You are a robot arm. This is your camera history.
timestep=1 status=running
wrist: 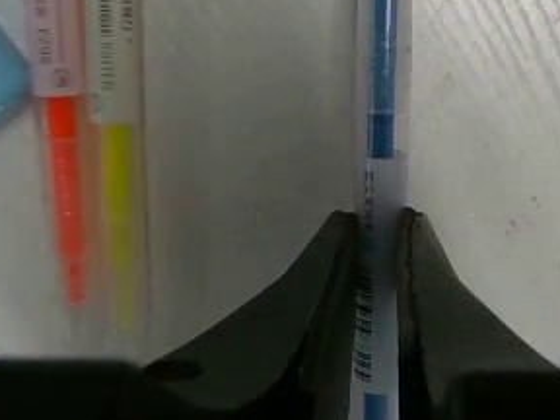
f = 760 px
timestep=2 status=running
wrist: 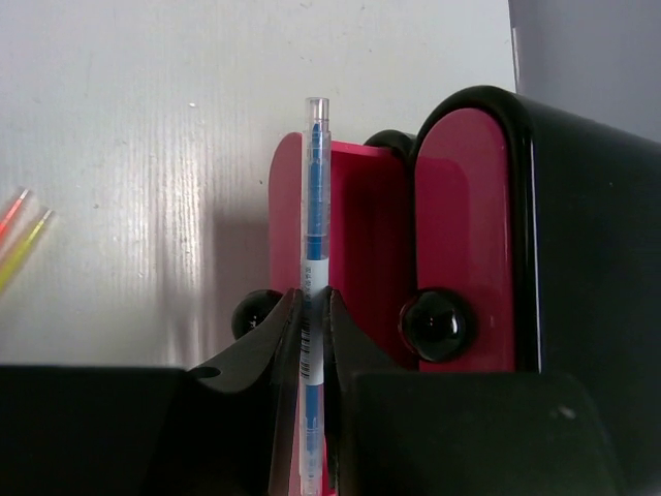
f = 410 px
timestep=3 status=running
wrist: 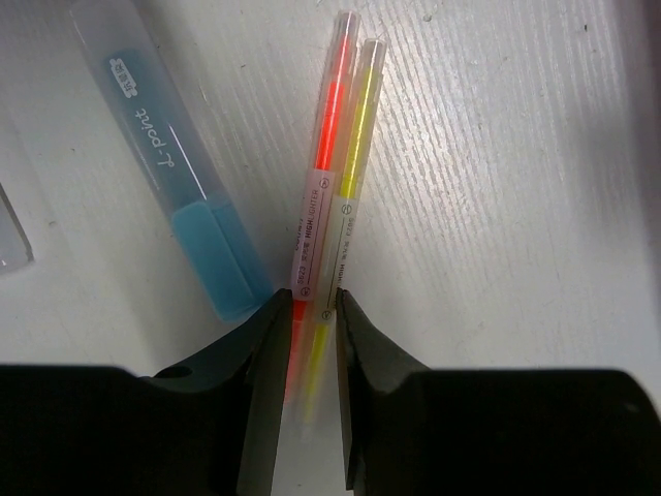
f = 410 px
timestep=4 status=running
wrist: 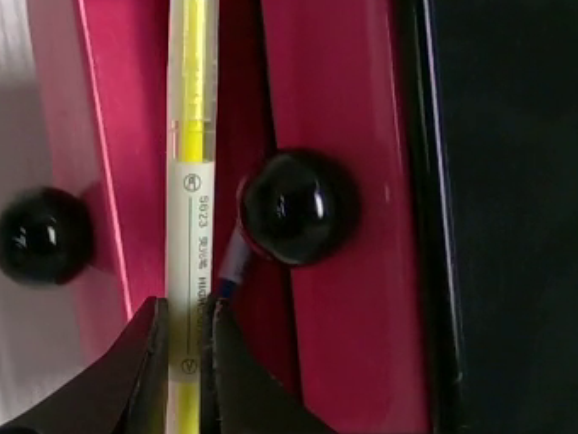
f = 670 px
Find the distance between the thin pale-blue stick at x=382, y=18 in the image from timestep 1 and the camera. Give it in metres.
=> Close to 0.148 meters.
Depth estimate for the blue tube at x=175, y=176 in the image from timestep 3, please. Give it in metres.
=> About 0.137 meters from the camera.
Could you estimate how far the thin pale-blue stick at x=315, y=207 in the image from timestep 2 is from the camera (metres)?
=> Close to 0.143 meters.
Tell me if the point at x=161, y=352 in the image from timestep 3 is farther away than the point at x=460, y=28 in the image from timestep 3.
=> yep
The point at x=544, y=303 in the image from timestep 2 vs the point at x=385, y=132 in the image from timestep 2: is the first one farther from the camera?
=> nope
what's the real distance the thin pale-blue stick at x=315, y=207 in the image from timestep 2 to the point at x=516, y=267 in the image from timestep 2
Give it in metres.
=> About 0.076 meters apart.
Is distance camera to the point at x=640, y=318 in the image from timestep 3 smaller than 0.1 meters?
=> nope
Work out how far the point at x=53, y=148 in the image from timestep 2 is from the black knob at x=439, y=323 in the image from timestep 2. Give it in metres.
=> Estimated: 0.229 meters.
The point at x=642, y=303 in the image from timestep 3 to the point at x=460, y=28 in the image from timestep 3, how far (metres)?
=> Straight line: 0.126 meters.
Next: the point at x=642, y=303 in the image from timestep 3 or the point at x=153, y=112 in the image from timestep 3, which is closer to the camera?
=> That's the point at x=153, y=112 in the image from timestep 3.
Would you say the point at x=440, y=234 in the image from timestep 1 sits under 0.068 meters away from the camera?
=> nope
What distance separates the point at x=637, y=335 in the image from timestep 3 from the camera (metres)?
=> 0.159 meters, roughly.
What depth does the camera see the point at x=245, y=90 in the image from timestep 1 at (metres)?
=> Roughly 0.158 meters.
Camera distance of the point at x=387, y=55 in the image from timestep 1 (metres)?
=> That's 0.150 meters.
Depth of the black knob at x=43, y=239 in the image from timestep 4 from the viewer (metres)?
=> About 0.181 meters from the camera.
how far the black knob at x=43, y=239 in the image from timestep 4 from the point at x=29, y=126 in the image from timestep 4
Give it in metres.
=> I'd say 0.113 meters.
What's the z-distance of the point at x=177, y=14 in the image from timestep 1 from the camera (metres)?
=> Around 0.155 meters.
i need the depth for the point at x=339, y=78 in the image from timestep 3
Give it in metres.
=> Its depth is about 0.142 meters.
